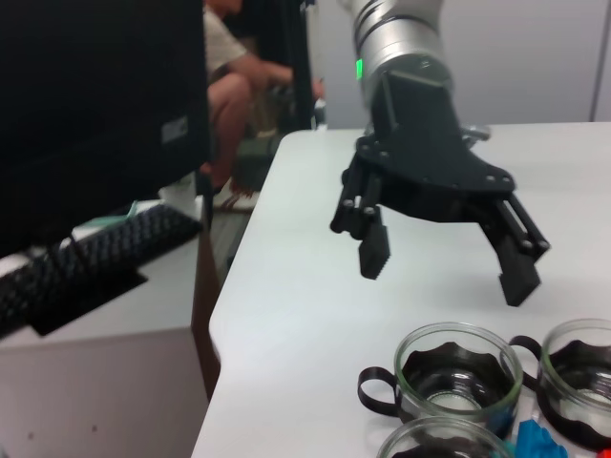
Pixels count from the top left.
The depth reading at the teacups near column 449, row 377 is 38.7 cm.
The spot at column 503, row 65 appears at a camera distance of 80.2 cm.
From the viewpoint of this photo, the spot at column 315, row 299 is 49.0 cm away.
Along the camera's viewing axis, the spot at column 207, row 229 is 103.0 cm out.
